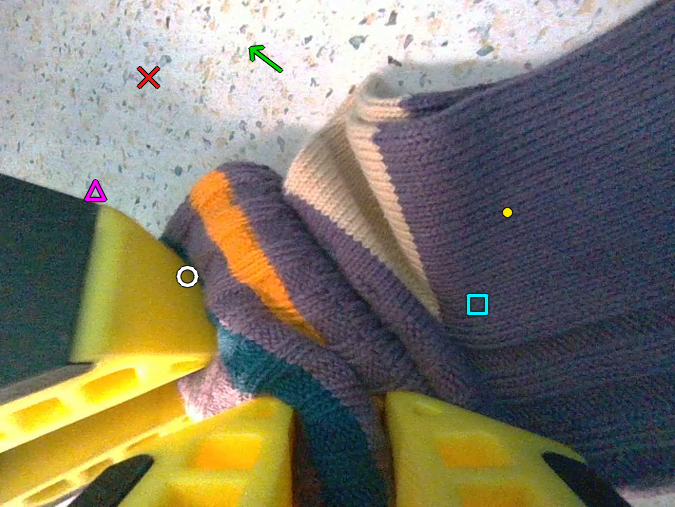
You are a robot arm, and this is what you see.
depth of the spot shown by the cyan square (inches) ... 3.3
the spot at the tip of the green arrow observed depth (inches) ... 4.7
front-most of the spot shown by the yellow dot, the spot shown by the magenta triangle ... spot shown by the yellow dot
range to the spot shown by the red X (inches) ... 5.5
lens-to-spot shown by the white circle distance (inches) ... 3.9
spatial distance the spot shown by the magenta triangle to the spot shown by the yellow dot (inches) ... 5.9
